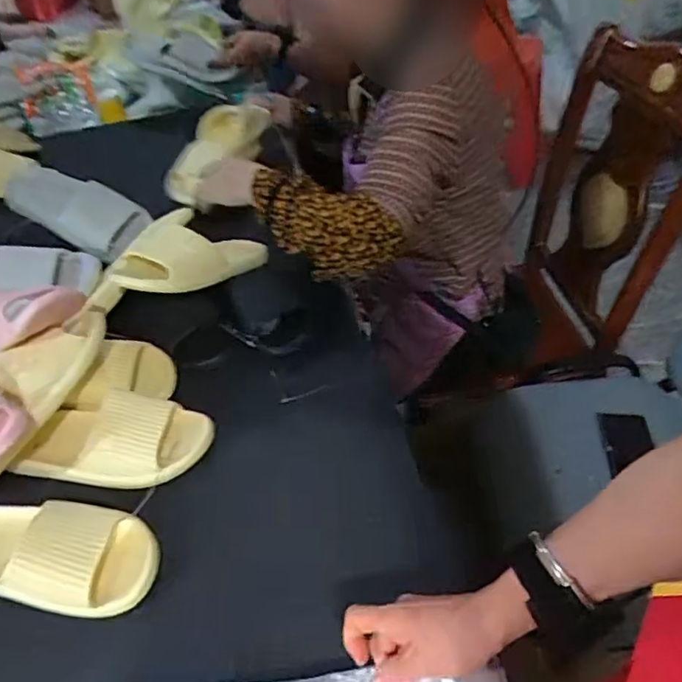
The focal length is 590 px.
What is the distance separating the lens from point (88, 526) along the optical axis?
0.58m

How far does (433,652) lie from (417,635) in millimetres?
16

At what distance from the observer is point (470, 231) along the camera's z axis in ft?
3.33

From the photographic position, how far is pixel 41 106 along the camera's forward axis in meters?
1.58

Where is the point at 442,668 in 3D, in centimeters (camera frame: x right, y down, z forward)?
(7.3, 23.6, 42.3)

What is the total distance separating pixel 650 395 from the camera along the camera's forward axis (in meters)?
1.12

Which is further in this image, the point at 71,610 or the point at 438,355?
the point at 438,355

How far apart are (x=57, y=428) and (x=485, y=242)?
0.75m

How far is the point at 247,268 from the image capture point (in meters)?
0.86

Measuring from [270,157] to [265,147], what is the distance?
21 millimetres

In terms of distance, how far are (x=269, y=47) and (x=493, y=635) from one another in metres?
1.41

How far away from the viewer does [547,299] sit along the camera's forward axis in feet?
3.87

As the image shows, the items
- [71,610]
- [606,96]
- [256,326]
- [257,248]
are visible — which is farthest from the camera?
[606,96]

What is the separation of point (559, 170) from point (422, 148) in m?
0.62

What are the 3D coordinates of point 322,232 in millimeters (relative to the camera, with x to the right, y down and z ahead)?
(-26, -150, 811)

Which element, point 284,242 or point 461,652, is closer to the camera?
point 461,652

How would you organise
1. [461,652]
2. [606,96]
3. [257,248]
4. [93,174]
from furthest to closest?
[93,174] → [606,96] → [257,248] → [461,652]

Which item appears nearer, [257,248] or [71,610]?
[71,610]

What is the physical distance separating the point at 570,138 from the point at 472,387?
1.890ft

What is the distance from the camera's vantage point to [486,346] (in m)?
1.14

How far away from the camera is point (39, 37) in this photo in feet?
7.49

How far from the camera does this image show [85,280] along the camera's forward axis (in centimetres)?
87.5

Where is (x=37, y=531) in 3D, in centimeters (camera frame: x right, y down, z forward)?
(-28.9, 18.1, 55.3)
